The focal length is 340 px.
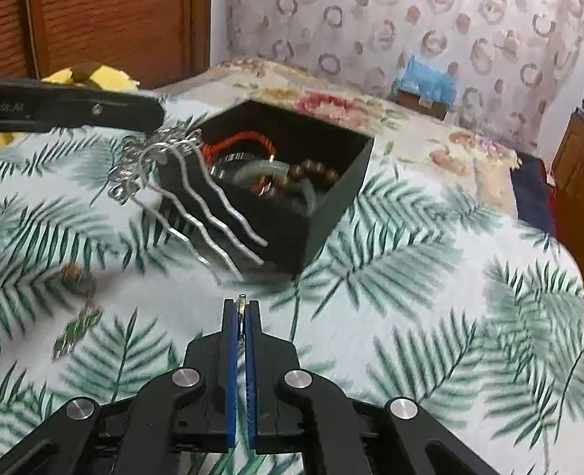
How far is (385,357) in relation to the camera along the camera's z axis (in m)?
0.191

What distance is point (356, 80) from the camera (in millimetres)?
1971

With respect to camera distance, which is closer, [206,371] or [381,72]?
[206,371]

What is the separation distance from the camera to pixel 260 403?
0.245ft

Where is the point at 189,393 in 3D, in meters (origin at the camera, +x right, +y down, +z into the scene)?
(-0.023, 0.037, 0.072)

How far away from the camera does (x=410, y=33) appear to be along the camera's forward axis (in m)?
1.668

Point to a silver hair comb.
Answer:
[160, 144]

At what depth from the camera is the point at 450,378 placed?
7.20 inches

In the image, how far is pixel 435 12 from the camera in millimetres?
1520

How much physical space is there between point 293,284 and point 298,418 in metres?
0.152

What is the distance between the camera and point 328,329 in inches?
7.93

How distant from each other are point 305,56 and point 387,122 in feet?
3.749

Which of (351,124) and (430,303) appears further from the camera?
(351,124)

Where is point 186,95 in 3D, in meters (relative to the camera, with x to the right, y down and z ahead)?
(-0.342, -0.476, 1.021)

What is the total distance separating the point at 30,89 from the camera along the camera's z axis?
7.8 cm

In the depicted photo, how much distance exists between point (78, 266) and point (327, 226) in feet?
0.597

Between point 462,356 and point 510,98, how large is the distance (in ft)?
6.750

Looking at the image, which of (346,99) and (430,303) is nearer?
(430,303)
